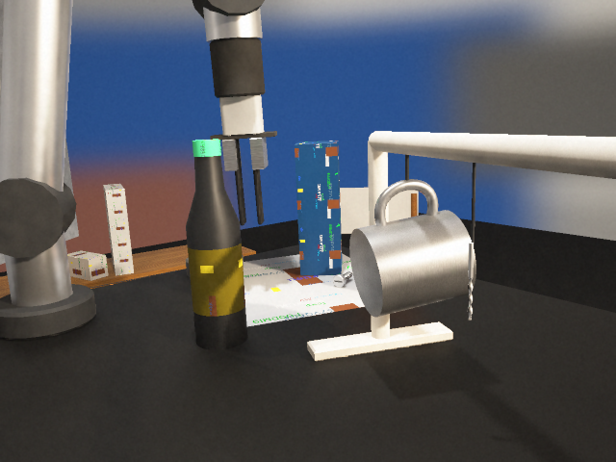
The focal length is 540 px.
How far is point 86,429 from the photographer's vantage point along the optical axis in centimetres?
45.5

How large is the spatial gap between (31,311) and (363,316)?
407 mm

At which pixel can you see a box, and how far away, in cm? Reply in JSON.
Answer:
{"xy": [319, 207], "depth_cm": 85.0}

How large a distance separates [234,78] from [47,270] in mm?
335

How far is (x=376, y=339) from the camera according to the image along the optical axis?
1.918 feet

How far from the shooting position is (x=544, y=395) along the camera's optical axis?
47.9 centimetres

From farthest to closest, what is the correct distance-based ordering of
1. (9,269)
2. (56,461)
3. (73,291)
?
1. (73,291)
2. (9,269)
3. (56,461)

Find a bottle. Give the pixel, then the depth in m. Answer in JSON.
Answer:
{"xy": [215, 255], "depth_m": 0.582}

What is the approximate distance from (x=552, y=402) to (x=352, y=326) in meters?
0.248

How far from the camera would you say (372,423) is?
447 millimetres

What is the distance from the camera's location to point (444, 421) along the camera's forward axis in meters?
0.445

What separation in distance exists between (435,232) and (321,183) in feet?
1.253

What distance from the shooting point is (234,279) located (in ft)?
1.962

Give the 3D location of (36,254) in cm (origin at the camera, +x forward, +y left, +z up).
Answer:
(64.8, 32.6, -2.8)

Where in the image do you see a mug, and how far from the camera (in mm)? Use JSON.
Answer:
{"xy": [410, 256], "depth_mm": 466}

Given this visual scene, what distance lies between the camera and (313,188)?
84.4cm

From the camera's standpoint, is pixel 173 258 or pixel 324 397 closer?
pixel 324 397

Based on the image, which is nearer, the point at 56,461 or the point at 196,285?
the point at 56,461

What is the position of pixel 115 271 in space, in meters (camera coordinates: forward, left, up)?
(1.726, 0.614, -0.131)

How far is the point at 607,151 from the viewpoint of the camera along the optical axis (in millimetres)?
255
